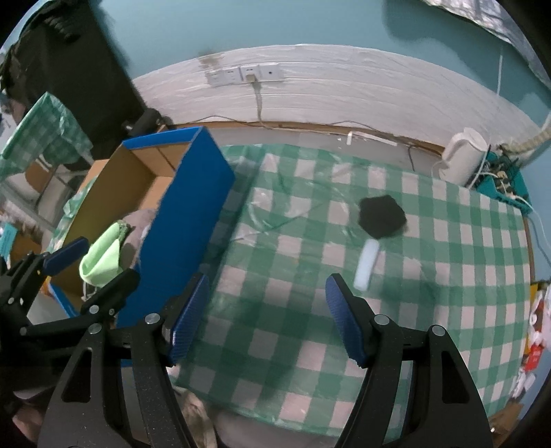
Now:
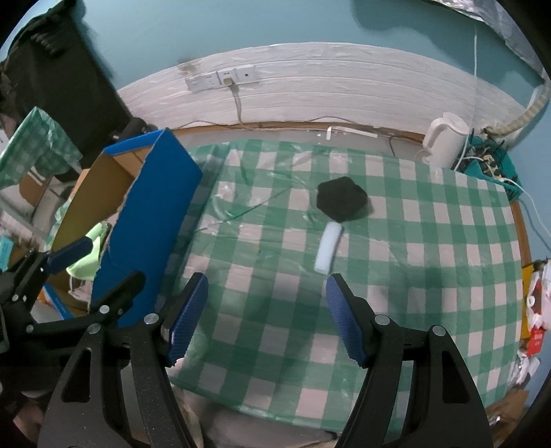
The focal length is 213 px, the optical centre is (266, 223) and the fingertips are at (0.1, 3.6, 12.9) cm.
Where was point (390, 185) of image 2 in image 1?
[423, 204]
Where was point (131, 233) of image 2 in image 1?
[163, 238]
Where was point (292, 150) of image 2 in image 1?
[331, 160]
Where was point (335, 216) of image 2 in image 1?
[374, 233]
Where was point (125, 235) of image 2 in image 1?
[157, 240]
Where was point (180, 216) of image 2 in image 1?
[211, 223]
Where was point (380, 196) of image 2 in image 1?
[414, 214]
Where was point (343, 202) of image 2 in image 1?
[385, 221]
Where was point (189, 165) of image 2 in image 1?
[223, 168]
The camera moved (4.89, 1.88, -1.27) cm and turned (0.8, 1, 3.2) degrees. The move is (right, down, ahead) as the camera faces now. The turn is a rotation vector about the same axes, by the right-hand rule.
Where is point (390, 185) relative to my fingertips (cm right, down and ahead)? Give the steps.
In image 1: (423, 204)
Lens distortion: too large to triangulate
Estimated depth: about 28.4 cm
Right of the camera: about 19.0 cm
Down from the camera: about -5.8 cm
From the fingertips = (right, down, depth) - fingertips = (19.0, -5.8, 28.4) - (0.1, 3.6, 12.9) = (18.9, -9.4, 15.5) cm
Between the fingers? no
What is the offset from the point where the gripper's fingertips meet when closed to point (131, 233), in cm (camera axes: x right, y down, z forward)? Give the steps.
In image 1: (163, 238)
Lens distortion: too large to triangulate
Estimated depth: about 21.6 cm
Right of the camera: about -16.0 cm
Down from the camera: about 1.2 cm
From the fingertips = (right, down, depth) - fingertips = (-16.0, 1.2, 21.6) - (0.1, 3.6, 12.9) = (-16.1, -2.4, 8.7) cm
Between the fingers? no
